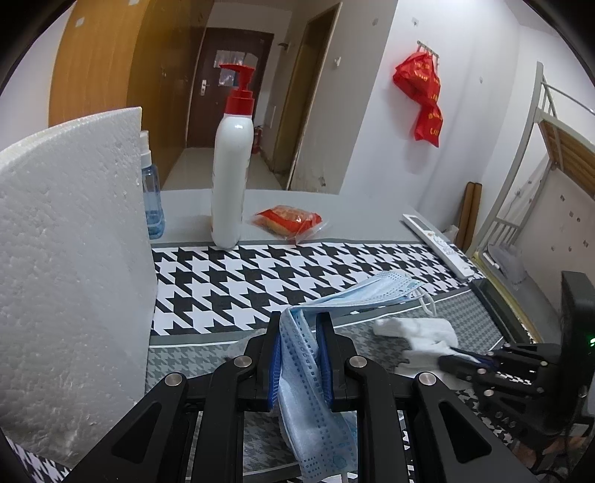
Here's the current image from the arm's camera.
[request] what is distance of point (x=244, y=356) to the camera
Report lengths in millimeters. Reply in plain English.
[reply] Maybe 81 millimetres.
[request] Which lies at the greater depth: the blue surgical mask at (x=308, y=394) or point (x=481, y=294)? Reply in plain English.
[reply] Point (x=481, y=294) sits farther back.
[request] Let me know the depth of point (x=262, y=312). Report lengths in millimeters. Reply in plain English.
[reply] I'd say 201 millimetres.
